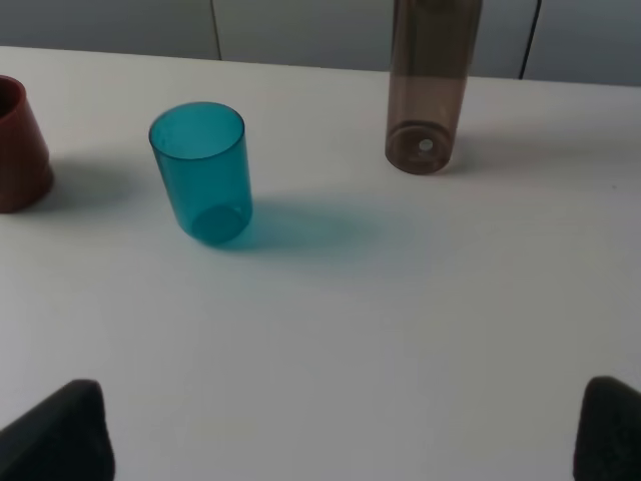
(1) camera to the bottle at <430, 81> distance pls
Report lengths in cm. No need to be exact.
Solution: 50 centimeters.
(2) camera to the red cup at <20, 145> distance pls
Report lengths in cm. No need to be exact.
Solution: 50 centimeters.
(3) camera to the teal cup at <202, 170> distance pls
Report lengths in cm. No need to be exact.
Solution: 45 centimeters.
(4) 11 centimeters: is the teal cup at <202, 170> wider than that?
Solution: nope
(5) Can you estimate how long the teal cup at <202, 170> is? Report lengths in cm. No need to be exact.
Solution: I'd guess 11 centimeters.
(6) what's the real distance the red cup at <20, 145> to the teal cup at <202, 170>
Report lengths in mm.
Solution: Roughly 168 millimeters in a straight line.
